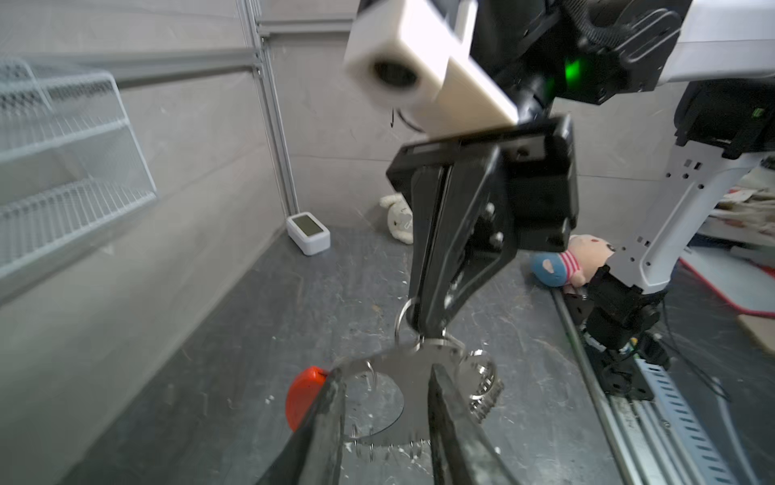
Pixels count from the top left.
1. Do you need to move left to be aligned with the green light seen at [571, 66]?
no
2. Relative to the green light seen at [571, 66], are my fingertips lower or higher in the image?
lower
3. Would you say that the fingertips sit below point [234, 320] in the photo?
yes
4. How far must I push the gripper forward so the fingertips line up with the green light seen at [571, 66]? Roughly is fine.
15 cm
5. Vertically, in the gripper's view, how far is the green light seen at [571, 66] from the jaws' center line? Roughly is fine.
10 cm up
